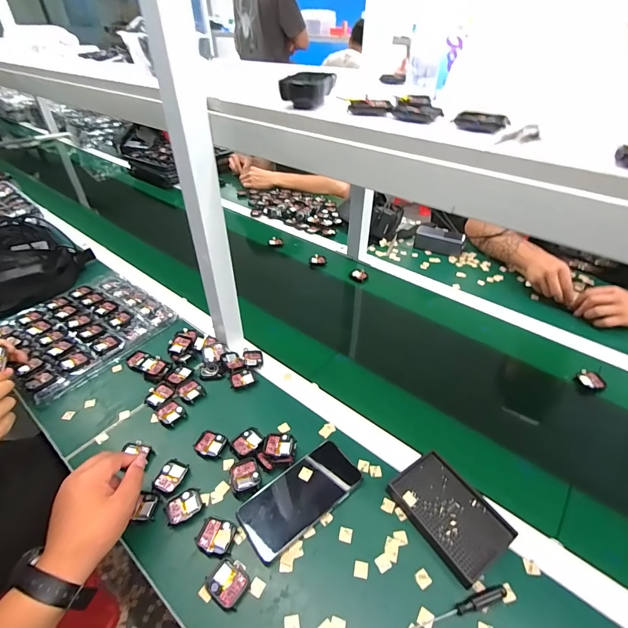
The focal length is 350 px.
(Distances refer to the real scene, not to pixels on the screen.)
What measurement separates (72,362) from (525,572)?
2.455 feet

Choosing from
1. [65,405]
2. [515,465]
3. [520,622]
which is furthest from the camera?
[65,405]

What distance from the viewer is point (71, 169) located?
2.02 metres

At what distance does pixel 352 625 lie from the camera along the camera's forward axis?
1.237 ft

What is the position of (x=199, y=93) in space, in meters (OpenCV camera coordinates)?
(-0.142, -0.272, 0.442)

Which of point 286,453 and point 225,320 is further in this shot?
point 225,320

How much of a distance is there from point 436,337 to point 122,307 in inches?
39.72

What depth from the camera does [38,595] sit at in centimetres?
34.3

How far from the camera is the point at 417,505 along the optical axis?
1.494ft

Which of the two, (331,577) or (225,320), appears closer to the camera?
(331,577)

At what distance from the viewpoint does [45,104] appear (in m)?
1.85

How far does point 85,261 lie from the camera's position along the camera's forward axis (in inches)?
35.80

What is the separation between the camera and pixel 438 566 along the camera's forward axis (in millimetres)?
415

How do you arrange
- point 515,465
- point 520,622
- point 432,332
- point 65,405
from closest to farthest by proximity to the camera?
point 520,622 < point 515,465 < point 65,405 < point 432,332

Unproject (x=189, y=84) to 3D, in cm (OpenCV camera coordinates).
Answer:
(-15.0, -27.6, 43.0)

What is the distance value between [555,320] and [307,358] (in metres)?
0.56

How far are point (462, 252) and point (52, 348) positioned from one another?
3.217 ft

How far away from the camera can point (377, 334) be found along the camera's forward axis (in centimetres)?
134.9

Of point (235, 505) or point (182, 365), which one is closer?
point (235, 505)

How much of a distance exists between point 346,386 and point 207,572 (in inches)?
13.39

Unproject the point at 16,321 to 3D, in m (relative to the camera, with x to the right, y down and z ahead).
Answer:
(-0.598, 0.017, 0.716)

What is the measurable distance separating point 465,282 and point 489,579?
63.7 centimetres

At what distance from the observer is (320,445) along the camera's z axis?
522 millimetres
